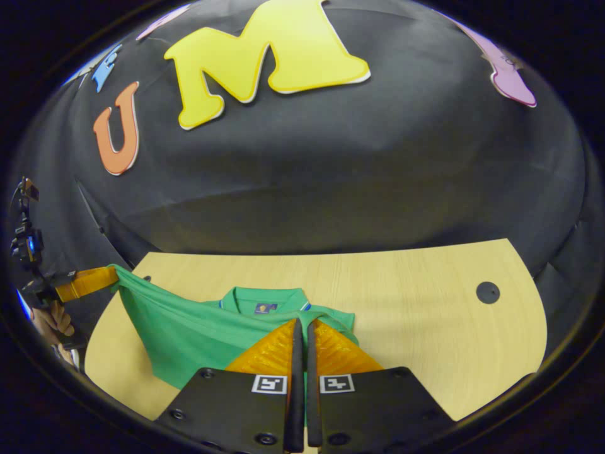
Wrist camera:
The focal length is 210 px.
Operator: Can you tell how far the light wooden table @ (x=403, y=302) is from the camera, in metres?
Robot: Estimated at 0.28 m.
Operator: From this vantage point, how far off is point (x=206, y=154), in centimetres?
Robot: Looks like 33 cm.
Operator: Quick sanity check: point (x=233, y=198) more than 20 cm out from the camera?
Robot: Yes.
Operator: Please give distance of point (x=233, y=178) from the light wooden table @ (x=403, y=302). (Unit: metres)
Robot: I'd say 0.39 m.
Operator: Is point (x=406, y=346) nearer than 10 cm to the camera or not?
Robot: No.
